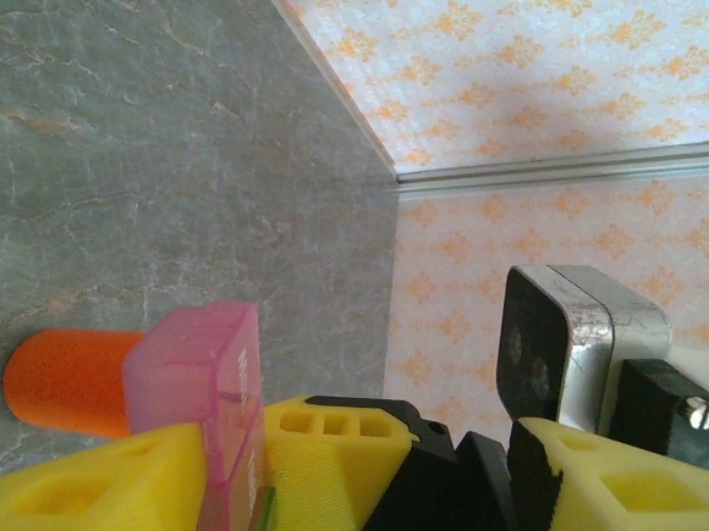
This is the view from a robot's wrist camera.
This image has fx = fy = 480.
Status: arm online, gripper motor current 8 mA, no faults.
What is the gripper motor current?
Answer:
The gripper motor current is 8 mA.
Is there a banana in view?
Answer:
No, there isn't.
Point (72, 165) from the containers @ (202, 390), distance? Reply in plain English.
Answer:
That's roughly 25.0 cm.
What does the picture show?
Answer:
Yellow gripper fingers are near a translucent pink box and an orange cylinder on a grey marbled surface, with a metallic camera-like device and floral-patterned wallpaper to the right.
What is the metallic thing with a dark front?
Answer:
A camera-like device
